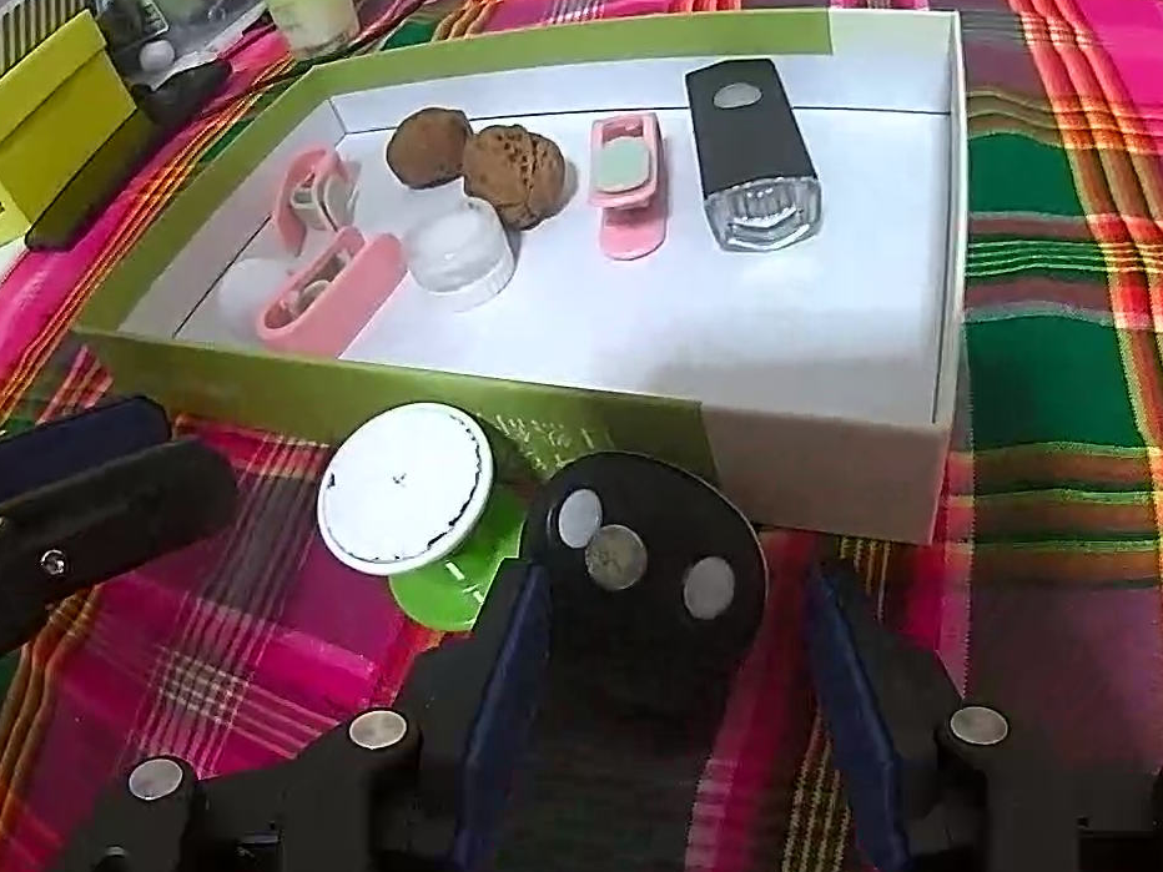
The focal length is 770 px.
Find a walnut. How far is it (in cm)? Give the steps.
Position in the image: (510, 169)
Edges: (464, 176), (565, 176)
Size in the image = 565 − 464 = 101 px
Actual size ≈ 2.8 cm
Distance = focal length × actual size ÷ size in the image = 770 × 2.8 ÷ 101 = 21.3 cm
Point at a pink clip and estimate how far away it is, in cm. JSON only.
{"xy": [316, 314], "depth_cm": 18.5}
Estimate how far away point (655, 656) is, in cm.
11.4
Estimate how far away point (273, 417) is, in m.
0.17
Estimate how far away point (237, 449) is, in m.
0.18
